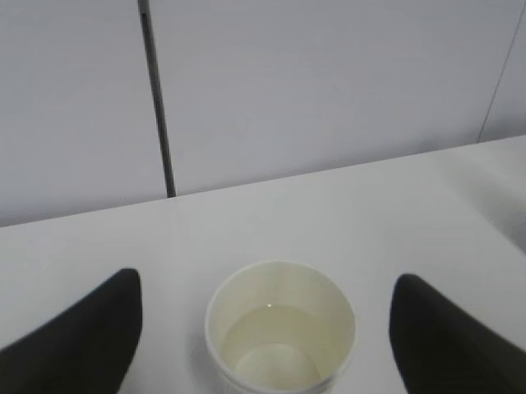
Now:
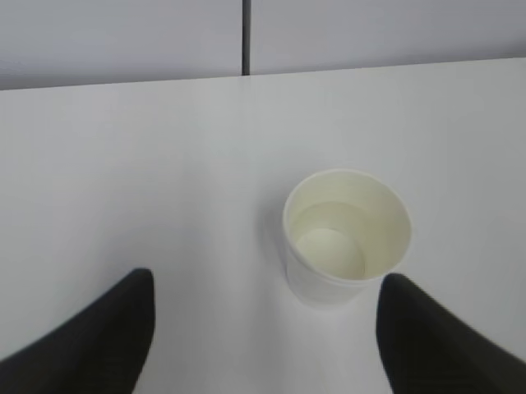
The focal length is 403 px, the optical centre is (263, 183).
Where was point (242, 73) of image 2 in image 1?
[168, 195]
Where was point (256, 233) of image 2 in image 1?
[185, 365]
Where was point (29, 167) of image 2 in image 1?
out of view
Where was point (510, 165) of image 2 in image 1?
[450, 248]
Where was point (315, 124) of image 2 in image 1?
[246, 233]
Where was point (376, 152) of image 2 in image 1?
[313, 253]
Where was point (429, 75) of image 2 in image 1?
[352, 177]
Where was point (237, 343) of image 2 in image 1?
out of view
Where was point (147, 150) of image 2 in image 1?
[55, 286]
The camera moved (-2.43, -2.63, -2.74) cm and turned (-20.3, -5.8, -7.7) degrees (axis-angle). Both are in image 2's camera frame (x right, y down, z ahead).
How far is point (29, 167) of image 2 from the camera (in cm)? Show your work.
Match in image 1: out of view, so can't triangulate
Depth by eye ≈ 33.9 cm
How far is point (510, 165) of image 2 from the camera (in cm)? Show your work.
Match in image 1: (450, 248)
Lens distortion: small
Corrected for the turn = (450, 248) rotated by (20.3, 5.8, 7.7) degrees = (500, 132)
Disparity in y = 132 − 165 = -33 px
Pixels from centre = 132 − 183 = -51 px
Depth = (focal length × move down − pixels from centre × move ahead) ÷ disparity = (403 × (-2.63) − (-51) × (-2.74)) ÷ (-33) = (-1059.89 − 139.74) ÷ (-33) = -1199.63 ÷ (-33) = 36.4 cm
